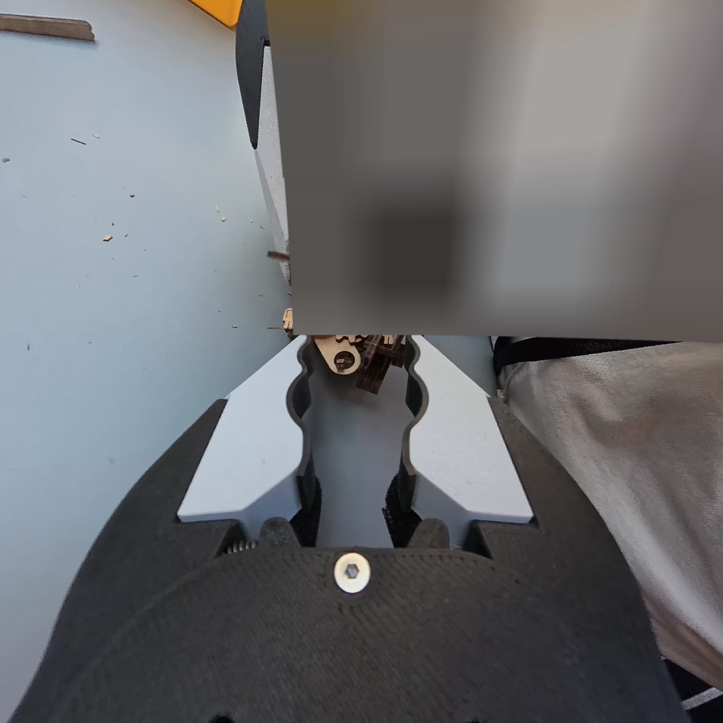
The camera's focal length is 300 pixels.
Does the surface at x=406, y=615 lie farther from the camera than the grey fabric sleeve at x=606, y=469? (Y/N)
N
